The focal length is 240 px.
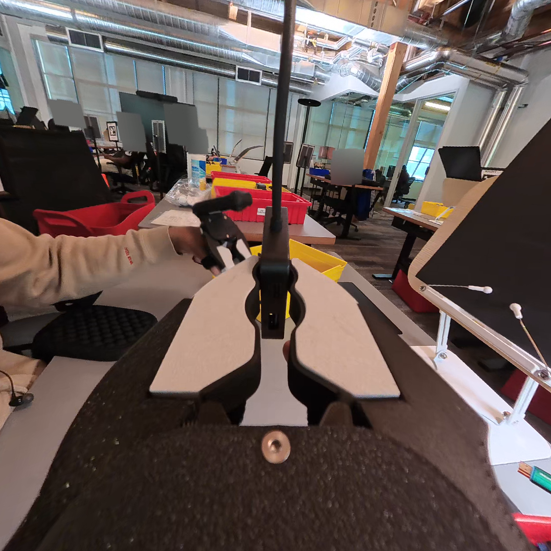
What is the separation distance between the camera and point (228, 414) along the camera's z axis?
349 mm

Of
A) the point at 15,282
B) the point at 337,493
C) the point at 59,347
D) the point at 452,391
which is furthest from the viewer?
the point at 59,347

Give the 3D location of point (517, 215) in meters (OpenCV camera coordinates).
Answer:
(0.364, -0.089, 0.364)

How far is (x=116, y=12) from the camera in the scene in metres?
4.033

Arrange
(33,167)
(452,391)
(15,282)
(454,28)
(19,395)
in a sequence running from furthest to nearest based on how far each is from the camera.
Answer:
(454,28) > (33,167) > (15,282) > (19,395) > (452,391)

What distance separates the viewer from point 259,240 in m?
0.949

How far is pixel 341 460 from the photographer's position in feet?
0.156

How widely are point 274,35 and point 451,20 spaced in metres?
2.954

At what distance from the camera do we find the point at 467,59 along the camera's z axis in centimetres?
331.9

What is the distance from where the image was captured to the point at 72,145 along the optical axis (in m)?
1.080

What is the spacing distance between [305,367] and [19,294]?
0.498 m

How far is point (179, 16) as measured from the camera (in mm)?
4127

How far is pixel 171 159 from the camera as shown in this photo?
3.030 meters

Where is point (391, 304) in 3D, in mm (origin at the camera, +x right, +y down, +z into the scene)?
(334, 85, 700)

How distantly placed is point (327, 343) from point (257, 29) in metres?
6.470

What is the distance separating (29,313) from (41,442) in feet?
1.249

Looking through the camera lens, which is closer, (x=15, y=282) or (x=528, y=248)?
(x=528, y=248)

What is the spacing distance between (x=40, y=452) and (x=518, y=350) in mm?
584

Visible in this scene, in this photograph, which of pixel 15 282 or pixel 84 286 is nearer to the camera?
pixel 15 282

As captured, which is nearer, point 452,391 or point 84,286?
point 452,391

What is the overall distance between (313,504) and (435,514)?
21 mm

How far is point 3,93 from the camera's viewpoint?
4.600 m

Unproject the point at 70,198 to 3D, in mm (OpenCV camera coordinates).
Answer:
(-864, -322, 1040)
